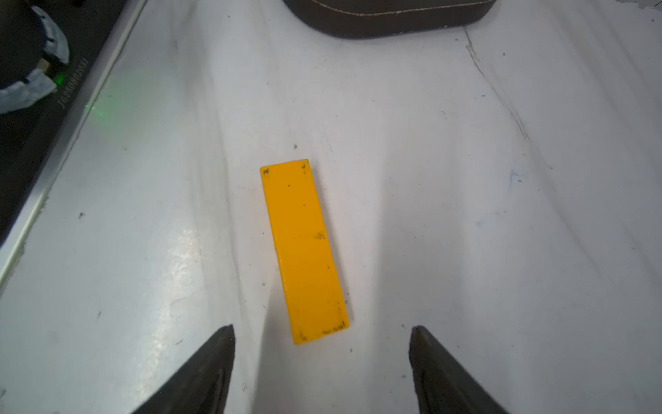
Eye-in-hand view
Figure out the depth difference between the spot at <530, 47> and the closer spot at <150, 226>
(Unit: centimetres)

9.2

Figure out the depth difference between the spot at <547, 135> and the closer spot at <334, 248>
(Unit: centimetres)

5.2

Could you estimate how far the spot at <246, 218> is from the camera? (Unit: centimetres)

13.5

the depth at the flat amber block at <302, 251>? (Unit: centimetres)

12.2

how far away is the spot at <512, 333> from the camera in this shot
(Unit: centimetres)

14.3

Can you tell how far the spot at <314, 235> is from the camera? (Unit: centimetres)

12.5

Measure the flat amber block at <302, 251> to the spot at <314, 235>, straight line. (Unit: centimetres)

1.0

